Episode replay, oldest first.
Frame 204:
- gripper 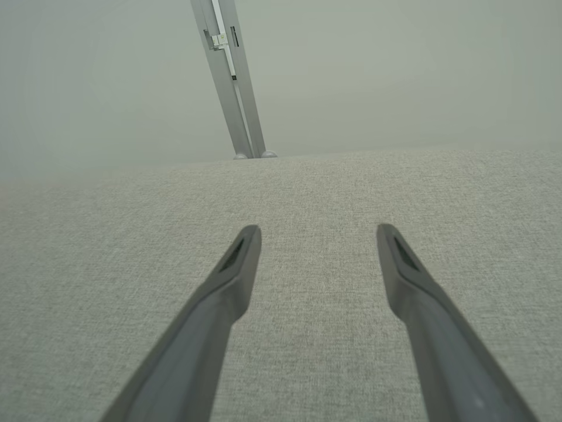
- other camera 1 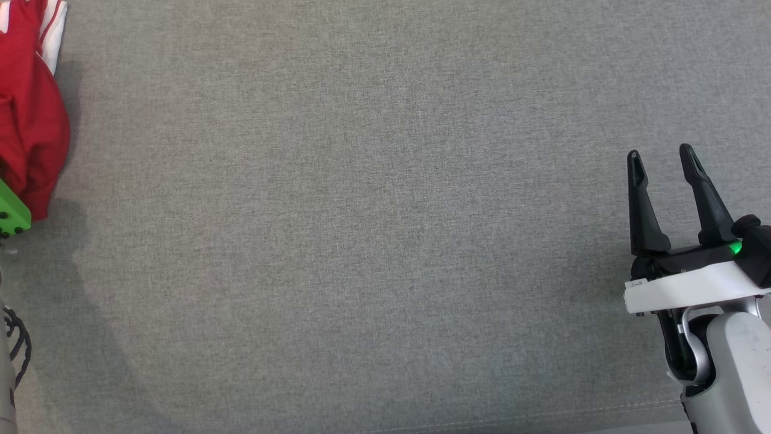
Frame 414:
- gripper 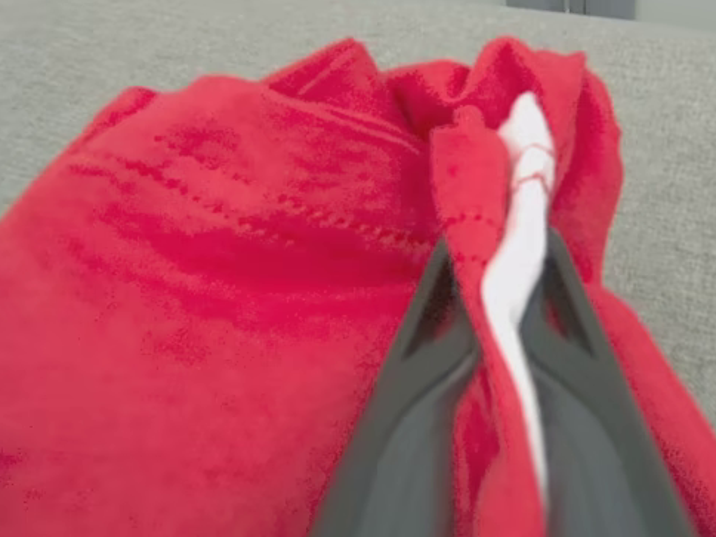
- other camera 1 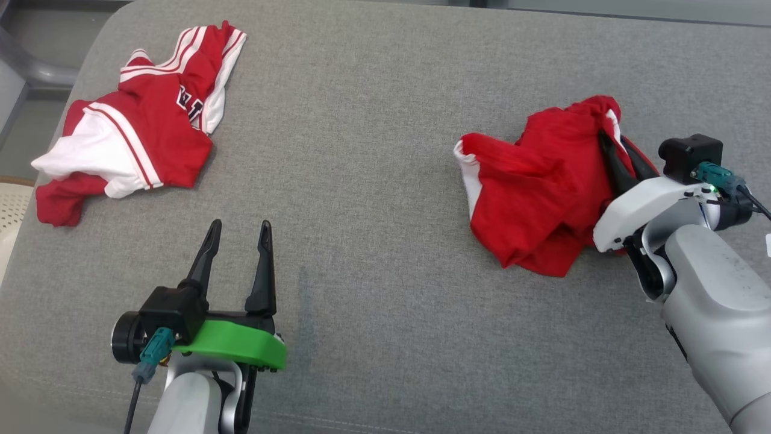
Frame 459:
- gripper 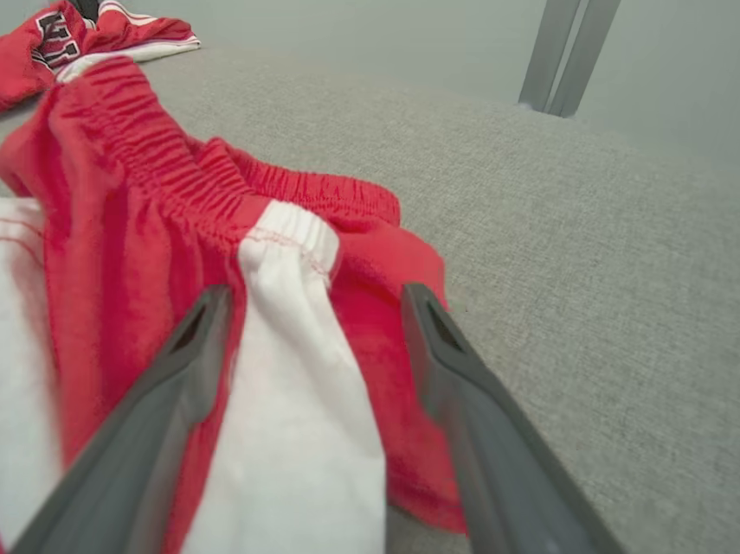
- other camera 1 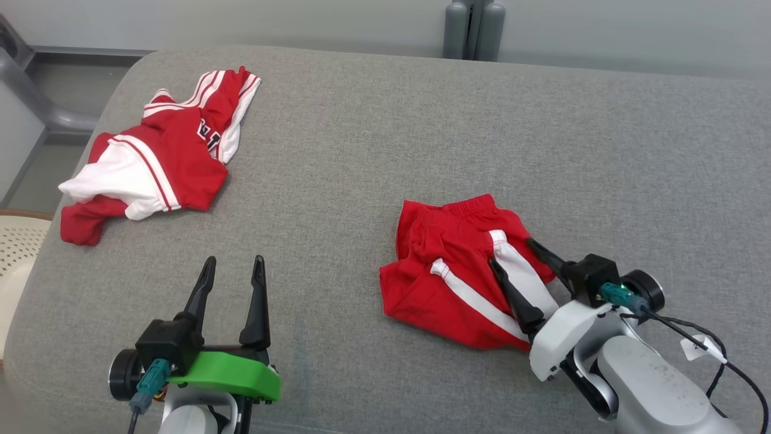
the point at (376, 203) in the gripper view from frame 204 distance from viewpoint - 245 mm
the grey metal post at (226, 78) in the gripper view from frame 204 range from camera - 616 mm
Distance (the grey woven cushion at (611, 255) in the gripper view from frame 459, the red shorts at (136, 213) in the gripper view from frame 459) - 198 mm
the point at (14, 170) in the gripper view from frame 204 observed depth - 858 mm
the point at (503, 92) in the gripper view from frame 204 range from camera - 523 mm
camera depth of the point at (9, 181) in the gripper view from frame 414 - 258 mm
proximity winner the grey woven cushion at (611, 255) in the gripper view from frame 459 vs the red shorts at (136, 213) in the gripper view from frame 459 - The red shorts
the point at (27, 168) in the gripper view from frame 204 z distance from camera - 845 mm
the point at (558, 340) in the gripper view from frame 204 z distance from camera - 129 mm
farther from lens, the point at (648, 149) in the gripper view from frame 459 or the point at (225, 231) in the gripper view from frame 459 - The point at (648, 149) in the gripper view from frame 459
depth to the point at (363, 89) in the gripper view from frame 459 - 339 mm
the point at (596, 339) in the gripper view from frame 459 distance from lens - 176 mm
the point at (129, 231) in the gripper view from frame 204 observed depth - 268 mm
